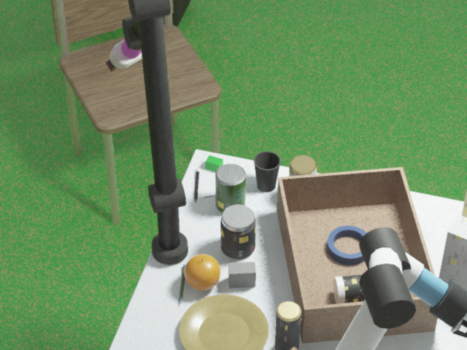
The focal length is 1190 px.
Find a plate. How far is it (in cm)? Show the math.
Pixel: (224, 324)
Endpoints: (180, 322), (267, 322)
Size in pixels = 267 - 180 = 87 px
Actual size ~ 19.3 cm
Distance = focal length * actual size / size in pixels = 1190 * 19.3 / 87 = 264.0 cm
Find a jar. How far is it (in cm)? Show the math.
Pixel: (238, 232)
Endpoints: (238, 205), (238, 258)
Size in pixels = 258 - 205 = 53 px
Actual size ~ 12.6 cm
Distance = focal length * actual size / size in pixels = 1190 * 12.6 / 53 = 282.9 cm
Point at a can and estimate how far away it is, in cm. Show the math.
Pixel: (287, 326)
Endpoints: (276, 325), (300, 326)
Size in pixels = sqrt((300 - 276)**2 + (326 - 325)**2) = 24 px
Actual size ~ 5.1 cm
Distance = focal length * actual size / size in pixels = 1190 * 5.1 / 24 = 252.9 cm
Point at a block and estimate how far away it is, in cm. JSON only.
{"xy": [213, 162], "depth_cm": 299.0}
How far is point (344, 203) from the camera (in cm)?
290.8
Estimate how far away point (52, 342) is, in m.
3.770
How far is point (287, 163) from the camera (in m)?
4.336
